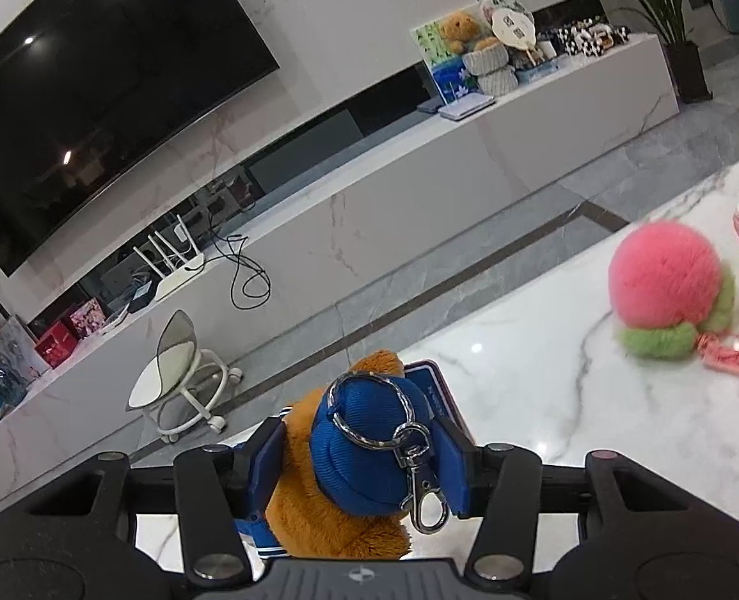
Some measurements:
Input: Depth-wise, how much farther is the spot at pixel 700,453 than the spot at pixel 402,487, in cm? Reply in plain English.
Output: Around 9.1 cm, I think.
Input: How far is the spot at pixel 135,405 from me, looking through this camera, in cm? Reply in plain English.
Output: Maybe 121.9 cm.
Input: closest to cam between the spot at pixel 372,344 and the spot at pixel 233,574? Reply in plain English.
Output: Going with the spot at pixel 233,574.
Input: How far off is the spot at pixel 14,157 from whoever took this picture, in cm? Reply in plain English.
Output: Close to 122.0 cm.
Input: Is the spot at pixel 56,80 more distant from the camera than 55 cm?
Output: Yep
